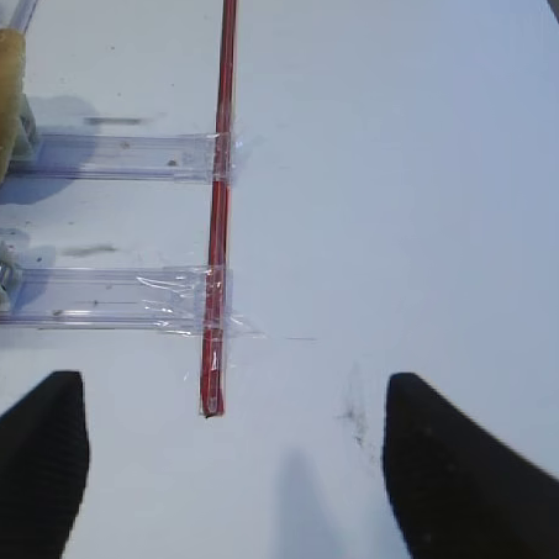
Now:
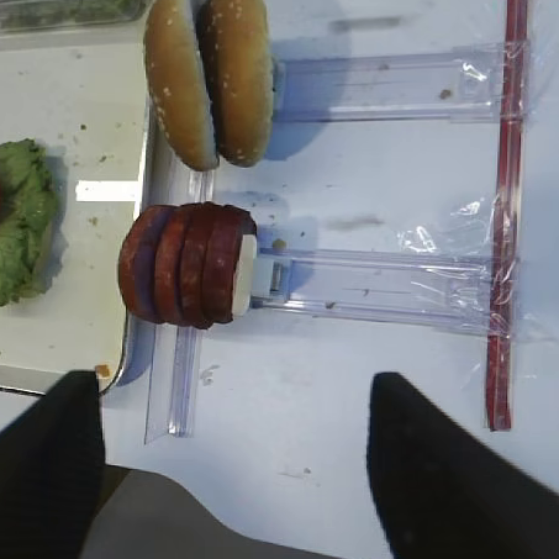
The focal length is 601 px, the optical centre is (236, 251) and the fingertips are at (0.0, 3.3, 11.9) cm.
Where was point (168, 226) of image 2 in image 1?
out of view
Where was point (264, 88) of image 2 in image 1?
[15, 87]
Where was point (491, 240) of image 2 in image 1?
[207, 261]
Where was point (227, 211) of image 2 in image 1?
out of view
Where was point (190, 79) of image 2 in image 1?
out of view
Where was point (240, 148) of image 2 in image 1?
out of view
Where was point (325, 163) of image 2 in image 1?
[69, 207]
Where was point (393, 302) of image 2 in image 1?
[119, 310]
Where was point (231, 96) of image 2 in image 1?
out of view
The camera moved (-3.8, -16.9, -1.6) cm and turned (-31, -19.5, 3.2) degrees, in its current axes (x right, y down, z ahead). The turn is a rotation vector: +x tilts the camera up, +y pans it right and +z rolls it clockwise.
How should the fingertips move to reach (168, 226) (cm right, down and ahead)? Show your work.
Same point in image 1: out of view, so can't triangulate
Depth by eye ≈ 29.6 cm
Right of the camera = (x - centre x) × depth / focal length = (168 - 236) × 29.6 / 601 = -3.3 cm
Down from the camera = (y - centre y) × depth / focal length = (226 - 251) × 29.6 / 601 = -1.2 cm
Offset = (right, down, depth) - fingertips = (-3.3, -1.2, 29.6) - (0.0, 3.3, 11.9) = (-3.3, -4.5, 17.7) cm
Between the fingers? no
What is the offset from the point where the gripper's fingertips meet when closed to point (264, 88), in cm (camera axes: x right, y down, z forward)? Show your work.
Same point in image 1: (15, 87)
Lens distortion: small
Without the rotation = (15, 87) rotated by (31, 19.5, -3.2) degrees = (173, -329)
Shift in y = -329 - 88 = -417 px
Pixels from centre = -329 - 251 = -580 px
Depth = (focal length × move down - pixels from centre × move ahead) / shift = (601 × (-16.9) - (-580) × (-1.6)) / (-417) = (-10156.9 - 928) / (-417) = -11084.9 / (-417) = 26.6 cm
Right of the camera = (x - centre x) × depth / focal length = (264 - 236) × 26.6 / 601 = 1.2 cm
Down from the camera = (y - centre y) × depth / focal length = (88 - 251) × 26.6 / 601 = -7.2 cm
Offset = (right, down, depth) - fingertips = (1.2, -7.2, 26.6) - (0.0, 3.3, 11.9) = (1.2, -10.5, 14.7) cm
Between the fingers? no
